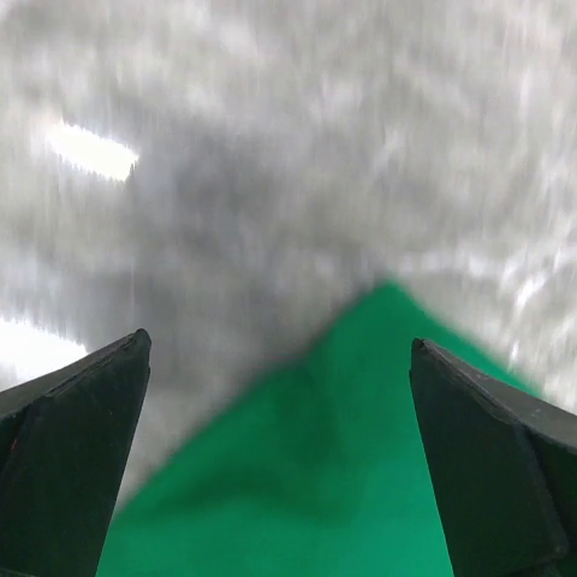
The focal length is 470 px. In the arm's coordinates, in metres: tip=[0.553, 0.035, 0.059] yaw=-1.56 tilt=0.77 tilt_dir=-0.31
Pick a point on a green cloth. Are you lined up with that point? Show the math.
Green cloth: pixel (305, 483)
Where the gripper would land if lowered vertically: (254, 320)
Offset right in the image ≈ 0.023 m
Offset up in the image ≈ -0.074 m
Image right, in the arm's axes = (cos(yaw), sin(yaw)) = (cos(-1.56), sin(-1.56)) = (0.011, -1.000)
Image up, in the arm's axes = (-sin(yaw), cos(yaw)) = (1.000, 0.011)
Move = offset right × image right + offset up × image up = 0.023 × (0.011, -1.000) + (-0.074) × (1.000, 0.011) = (-0.074, -0.024) m
Goal = tip + move = (0.553, 0.035) + (-0.074, -0.024) = (0.479, 0.011) m
Length of the move = √((-0.074)² + (-0.024)²) = 0.078 m
Lined up (within 0.02 m)? 0.078 ≥ 0.02, so no
